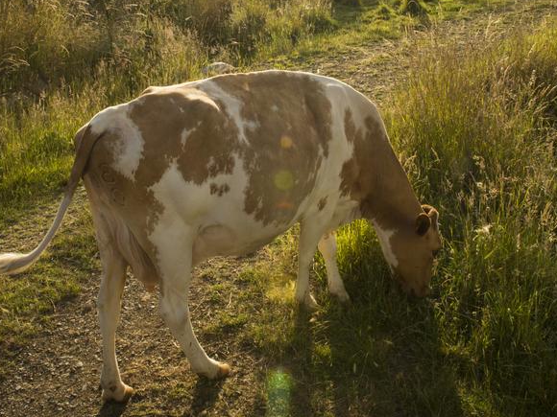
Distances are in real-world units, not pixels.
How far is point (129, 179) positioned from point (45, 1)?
661cm

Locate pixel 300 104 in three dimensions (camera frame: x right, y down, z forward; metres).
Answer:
(0.14, -0.68, 3.61)

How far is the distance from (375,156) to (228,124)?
1.27 metres

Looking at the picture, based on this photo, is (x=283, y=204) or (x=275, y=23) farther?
(x=275, y=23)

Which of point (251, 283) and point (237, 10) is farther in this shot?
point (237, 10)

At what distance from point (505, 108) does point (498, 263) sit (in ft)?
6.22

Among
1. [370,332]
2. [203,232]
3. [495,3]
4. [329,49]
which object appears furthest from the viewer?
[495,3]

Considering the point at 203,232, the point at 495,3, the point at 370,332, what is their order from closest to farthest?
the point at 203,232
the point at 370,332
the point at 495,3

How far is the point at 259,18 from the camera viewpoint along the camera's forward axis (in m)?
10.8

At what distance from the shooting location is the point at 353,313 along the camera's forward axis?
403 cm

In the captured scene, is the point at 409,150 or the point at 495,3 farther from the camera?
the point at 495,3

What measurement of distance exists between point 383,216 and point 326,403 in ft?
4.63

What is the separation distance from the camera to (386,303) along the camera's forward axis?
4.07 m

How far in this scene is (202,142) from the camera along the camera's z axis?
10.0 ft

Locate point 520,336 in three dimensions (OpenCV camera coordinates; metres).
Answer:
(1.55, 0.83, 3.52)

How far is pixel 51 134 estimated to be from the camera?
21.4 ft

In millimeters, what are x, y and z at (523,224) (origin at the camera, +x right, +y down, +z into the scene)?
(1907, 127, 4246)

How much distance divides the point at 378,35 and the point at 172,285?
28.0ft

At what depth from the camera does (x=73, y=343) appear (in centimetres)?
397

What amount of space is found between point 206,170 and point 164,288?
0.72 m

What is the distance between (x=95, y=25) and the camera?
8975 mm

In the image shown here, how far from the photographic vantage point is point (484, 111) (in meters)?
5.09

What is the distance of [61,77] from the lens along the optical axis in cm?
767
